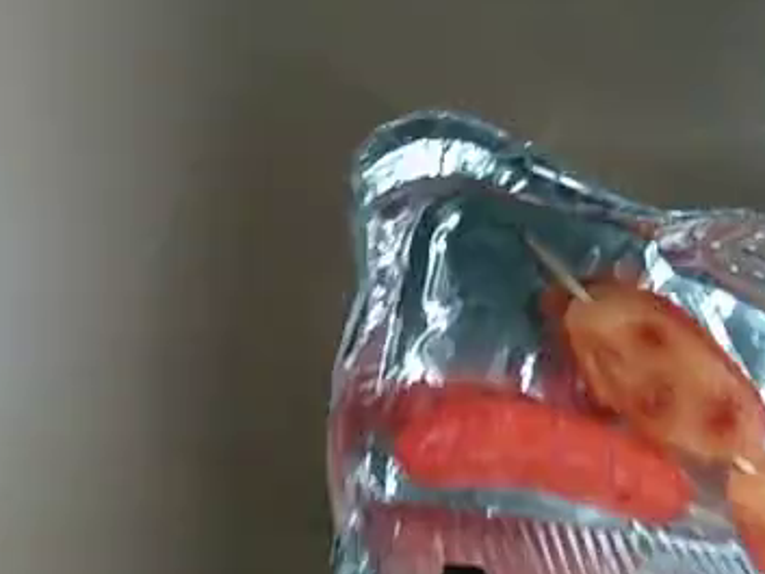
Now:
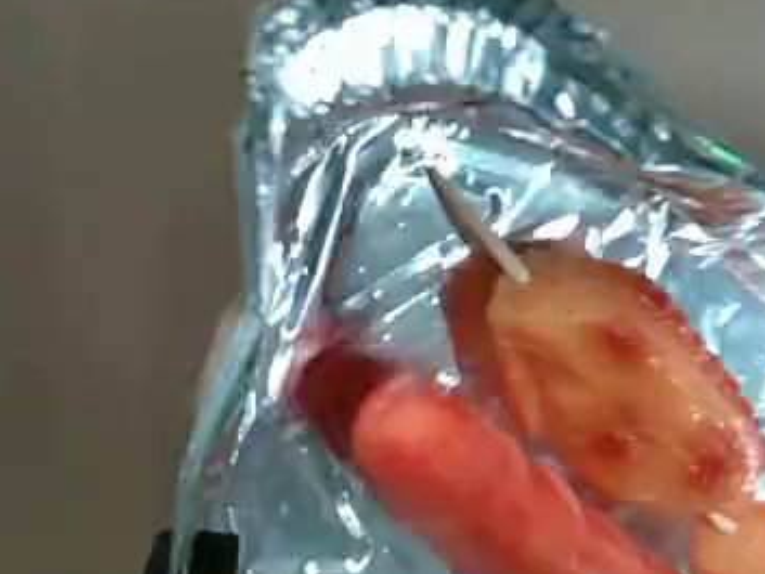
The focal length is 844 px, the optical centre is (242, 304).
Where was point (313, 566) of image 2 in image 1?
out of view
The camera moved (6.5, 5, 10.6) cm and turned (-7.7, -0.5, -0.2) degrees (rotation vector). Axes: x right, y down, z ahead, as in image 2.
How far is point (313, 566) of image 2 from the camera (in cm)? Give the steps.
In image 1: out of view, so can't triangulate
Estimated depth ~ 15.8 cm
